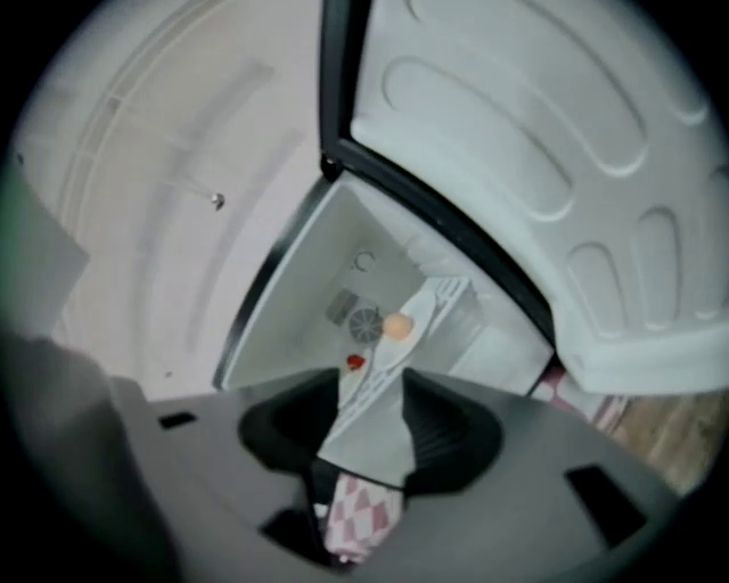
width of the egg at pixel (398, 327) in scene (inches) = 1.6
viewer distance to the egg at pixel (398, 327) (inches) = 9.4
